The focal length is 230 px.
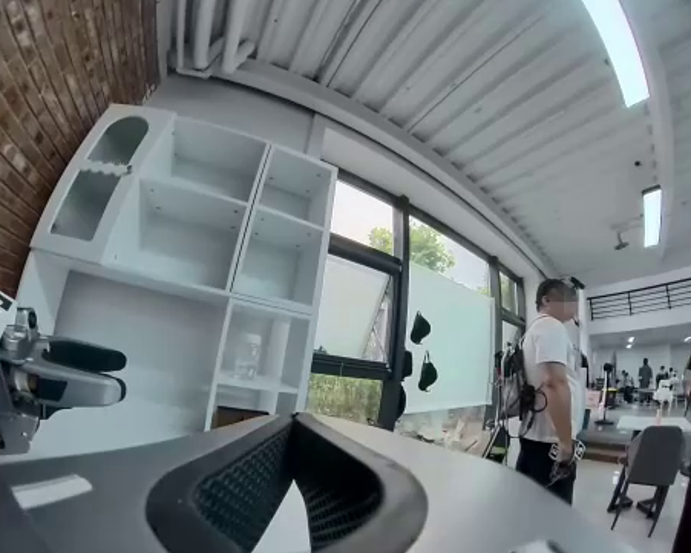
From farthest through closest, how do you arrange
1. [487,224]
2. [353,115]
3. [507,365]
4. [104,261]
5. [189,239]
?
1. [487,224]
2. [353,115]
3. [507,365]
4. [189,239]
5. [104,261]

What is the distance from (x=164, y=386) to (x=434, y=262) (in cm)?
227.2

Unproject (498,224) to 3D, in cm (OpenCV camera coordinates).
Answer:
(169.7, -59.3, 241.5)

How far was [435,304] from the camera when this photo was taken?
2.101 meters

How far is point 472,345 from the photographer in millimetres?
2309

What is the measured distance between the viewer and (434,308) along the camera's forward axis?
207.6cm

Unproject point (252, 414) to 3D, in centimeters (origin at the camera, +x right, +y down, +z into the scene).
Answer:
(-31.1, 47.7, 66.5)

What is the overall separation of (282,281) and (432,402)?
174.4 cm

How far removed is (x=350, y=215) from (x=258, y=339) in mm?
1363

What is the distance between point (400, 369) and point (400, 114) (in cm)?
190.5

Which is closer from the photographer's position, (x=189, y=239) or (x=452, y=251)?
(x=189, y=239)

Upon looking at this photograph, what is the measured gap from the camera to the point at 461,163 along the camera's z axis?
1.986 m

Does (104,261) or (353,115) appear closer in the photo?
(104,261)

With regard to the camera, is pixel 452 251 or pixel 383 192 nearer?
pixel 383 192

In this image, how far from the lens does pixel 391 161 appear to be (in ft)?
5.677

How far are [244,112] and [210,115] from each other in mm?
210

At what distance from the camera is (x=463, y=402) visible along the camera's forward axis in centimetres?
207.9

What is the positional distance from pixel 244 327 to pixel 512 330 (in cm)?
334.8

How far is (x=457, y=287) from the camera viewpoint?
234.4 cm

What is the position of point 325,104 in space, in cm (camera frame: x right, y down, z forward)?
(-9.0, -115.7, 139.6)

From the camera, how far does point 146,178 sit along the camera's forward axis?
565 mm

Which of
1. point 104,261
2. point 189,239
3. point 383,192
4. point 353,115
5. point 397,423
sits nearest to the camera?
point 104,261

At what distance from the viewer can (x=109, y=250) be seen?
1.527 feet
